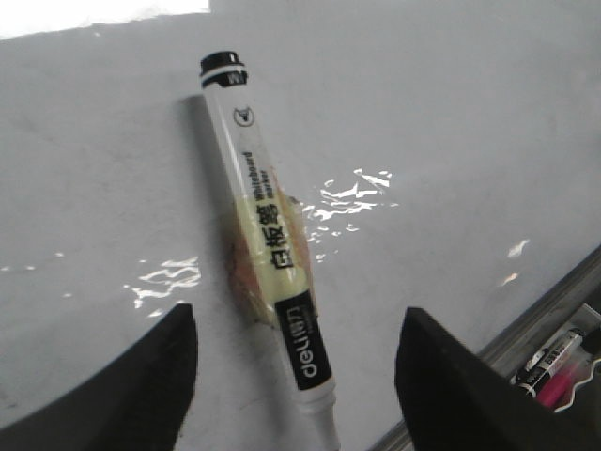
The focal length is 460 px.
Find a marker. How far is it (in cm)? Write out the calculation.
Location: (283, 301)
Edges: (225, 52), (311, 420)
Apparent size = √((311 − 225)² + (420 − 52)²) = 378 px
Actual size ≈ 11.6 cm
Distance = focal length × actual size / apparent size = 460 × 11.6 / 378 = 14.1 cm
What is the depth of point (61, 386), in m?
0.125
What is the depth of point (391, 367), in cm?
19.0
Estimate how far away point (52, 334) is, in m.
0.126
